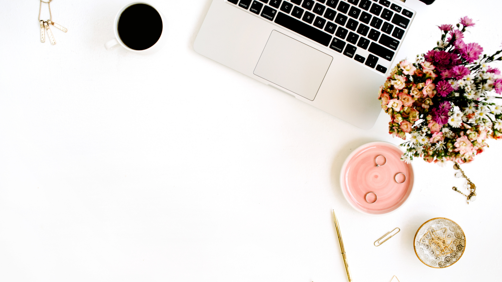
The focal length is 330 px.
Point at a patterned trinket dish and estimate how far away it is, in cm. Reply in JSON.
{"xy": [439, 242], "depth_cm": 53.2}
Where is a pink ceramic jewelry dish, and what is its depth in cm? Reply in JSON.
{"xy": [376, 178], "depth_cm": 52.7}
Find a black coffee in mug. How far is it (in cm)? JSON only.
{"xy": [139, 26], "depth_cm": 49.2}
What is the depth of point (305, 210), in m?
0.546
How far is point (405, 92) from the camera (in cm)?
42.6
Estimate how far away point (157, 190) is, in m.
0.551
